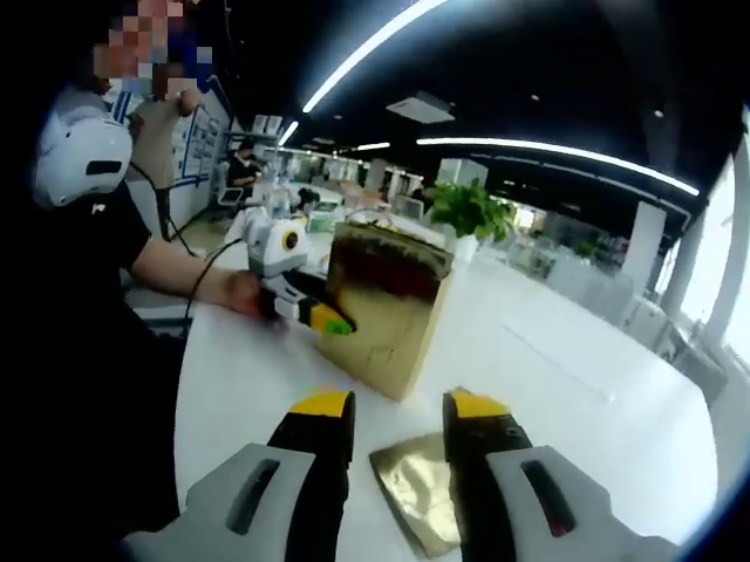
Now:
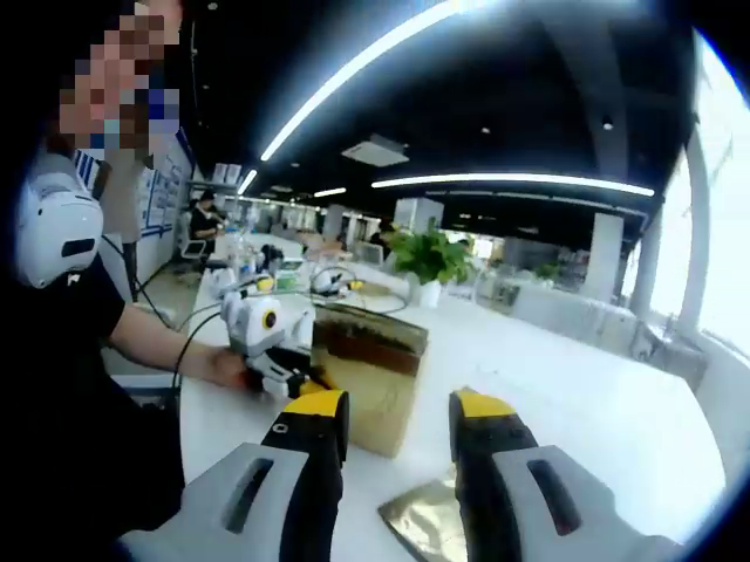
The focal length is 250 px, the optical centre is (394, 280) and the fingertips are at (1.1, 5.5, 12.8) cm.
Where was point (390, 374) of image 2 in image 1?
[406, 301]
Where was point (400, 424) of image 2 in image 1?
[411, 366]
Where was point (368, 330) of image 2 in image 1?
[389, 248]
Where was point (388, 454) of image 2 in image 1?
[394, 397]
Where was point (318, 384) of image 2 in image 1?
[331, 308]
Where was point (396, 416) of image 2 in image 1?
[408, 356]
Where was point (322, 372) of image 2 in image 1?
[337, 297]
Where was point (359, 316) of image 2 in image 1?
[381, 233]
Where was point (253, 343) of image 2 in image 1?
[271, 262]
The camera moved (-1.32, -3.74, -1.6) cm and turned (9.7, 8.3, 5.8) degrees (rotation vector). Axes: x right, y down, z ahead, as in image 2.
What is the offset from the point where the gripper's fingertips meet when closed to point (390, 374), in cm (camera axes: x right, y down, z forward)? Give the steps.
Match in image 1: (406, 301)
Lens distortion: too large to triangulate
Depth by eye ~ 23.4 cm
Right of the camera ~ -0.4 cm
Down from the camera ~ 9.3 cm
From the fingertips = (right, down, depth) - fingertips = (-0.4, 9.3, 23.4) - (1.1, 5.5, 12.8) = (-1.5, 3.8, 10.6) cm
Between the fingers? no
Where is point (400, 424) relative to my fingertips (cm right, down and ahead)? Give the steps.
Match in image 1: (411, 366)
Lens distortion: too large to triangulate
Depth by eye ~ 24.0 cm
Right of the camera ~ 0.6 cm
Down from the camera ~ 15.8 cm
From the fingertips = (right, down, depth) - fingertips = (0.6, 15.8, 24.0) - (1.1, 5.5, 12.8) = (-0.5, 10.3, 11.2) cm
Between the fingers? no
